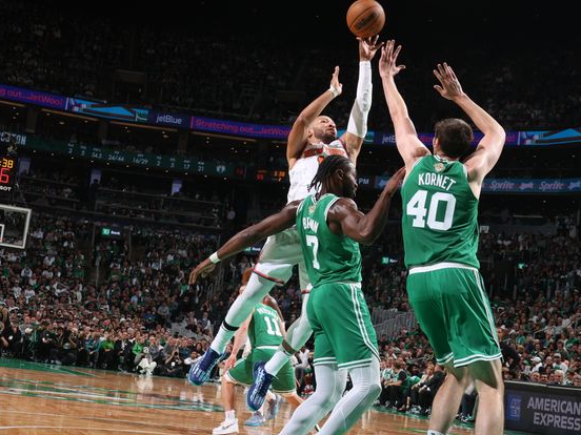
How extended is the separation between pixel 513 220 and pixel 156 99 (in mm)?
19654

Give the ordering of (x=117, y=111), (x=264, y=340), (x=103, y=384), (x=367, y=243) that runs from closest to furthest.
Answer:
(x=367, y=243) → (x=264, y=340) → (x=103, y=384) → (x=117, y=111)

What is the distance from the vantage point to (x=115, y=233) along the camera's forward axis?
144 ft

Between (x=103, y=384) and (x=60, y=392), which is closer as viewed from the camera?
(x=60, y=392)

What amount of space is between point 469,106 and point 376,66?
100 ft

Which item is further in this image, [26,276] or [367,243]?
[26,276]

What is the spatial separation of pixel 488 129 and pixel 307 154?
2647 mm

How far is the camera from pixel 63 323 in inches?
1164

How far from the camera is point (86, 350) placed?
88.5 ft

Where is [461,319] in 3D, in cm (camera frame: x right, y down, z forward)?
(108, 65, 554)

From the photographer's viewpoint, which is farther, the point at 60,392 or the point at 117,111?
the point at 117,111

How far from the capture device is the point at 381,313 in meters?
36.1

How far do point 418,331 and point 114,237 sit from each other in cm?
1848

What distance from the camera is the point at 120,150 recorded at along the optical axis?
1779 inches

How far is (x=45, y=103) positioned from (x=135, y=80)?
17.4 ft

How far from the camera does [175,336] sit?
32.7m

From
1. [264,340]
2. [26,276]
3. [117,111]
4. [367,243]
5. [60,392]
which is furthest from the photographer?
[117,111]

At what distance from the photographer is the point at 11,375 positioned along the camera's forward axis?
642 inches

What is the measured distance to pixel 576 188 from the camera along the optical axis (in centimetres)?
3866

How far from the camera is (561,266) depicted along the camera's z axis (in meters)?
34.9

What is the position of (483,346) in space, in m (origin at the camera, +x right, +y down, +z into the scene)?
(1.20, 0.80, 5.47)

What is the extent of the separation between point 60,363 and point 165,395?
1209cm

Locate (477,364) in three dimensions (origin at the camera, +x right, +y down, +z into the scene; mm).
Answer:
(1160, 912, 5467)
